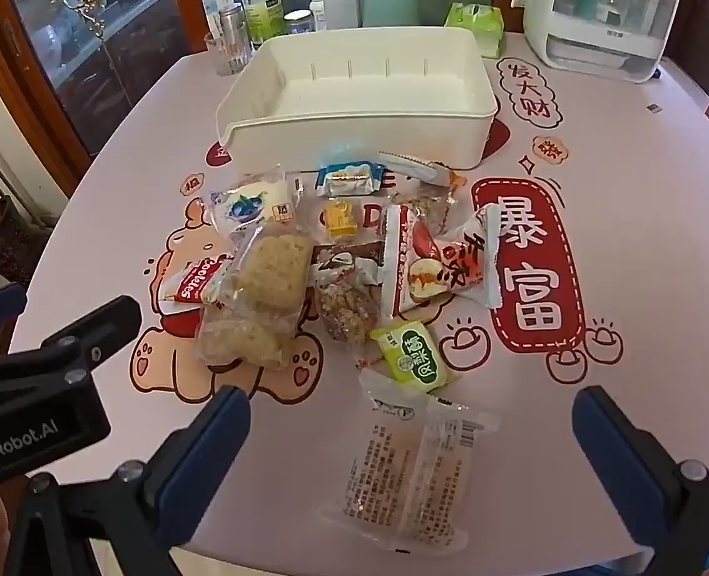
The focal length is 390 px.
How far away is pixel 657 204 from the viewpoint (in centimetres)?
35.8

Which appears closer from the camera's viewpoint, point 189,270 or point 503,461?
point 503,461

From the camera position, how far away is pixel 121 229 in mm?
446

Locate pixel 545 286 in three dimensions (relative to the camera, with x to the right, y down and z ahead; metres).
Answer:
(0.179, 0.000, 0.327)

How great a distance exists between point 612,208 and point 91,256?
2.185 ft

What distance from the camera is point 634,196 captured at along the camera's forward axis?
0.37 meters

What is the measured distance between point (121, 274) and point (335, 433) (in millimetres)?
321

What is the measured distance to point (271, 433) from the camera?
0.972ft

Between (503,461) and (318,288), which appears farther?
(318,288)

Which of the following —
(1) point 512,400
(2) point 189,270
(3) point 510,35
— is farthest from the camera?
(3) point 510,35

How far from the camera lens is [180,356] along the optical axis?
341 millimetres

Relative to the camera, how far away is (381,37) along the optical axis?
48.0cm

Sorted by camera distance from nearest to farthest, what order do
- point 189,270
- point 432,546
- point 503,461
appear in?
point 432,546 < point 503,461 < point 189,270

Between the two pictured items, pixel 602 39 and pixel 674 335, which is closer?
pixel 674 335

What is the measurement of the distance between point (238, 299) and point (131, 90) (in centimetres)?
179.0

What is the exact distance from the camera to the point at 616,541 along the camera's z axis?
0.668 ft

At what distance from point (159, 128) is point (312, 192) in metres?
0.37

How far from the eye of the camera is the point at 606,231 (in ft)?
1.14

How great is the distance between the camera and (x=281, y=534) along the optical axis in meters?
0.25

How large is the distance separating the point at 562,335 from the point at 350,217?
228 mm

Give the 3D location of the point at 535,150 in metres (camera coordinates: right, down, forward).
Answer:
(0.225, -0.175, 0.421)

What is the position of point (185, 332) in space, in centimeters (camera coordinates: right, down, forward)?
(-17.0, 4.4, 35.4)

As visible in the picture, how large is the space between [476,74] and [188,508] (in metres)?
0.52
